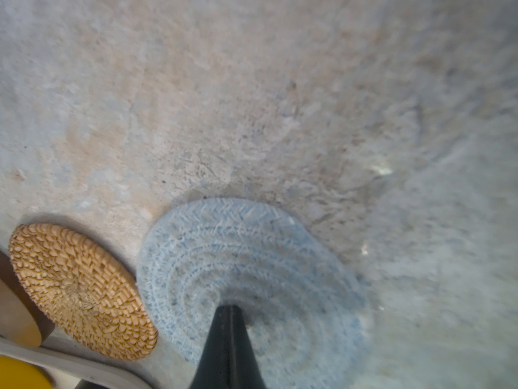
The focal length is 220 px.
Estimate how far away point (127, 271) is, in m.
0.12
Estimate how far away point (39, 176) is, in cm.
10.7
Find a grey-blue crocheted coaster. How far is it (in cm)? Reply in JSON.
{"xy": [225, 250], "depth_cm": 8.3}
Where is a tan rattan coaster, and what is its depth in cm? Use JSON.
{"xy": [72, 277], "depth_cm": 12.7}
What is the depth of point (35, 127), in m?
0.09
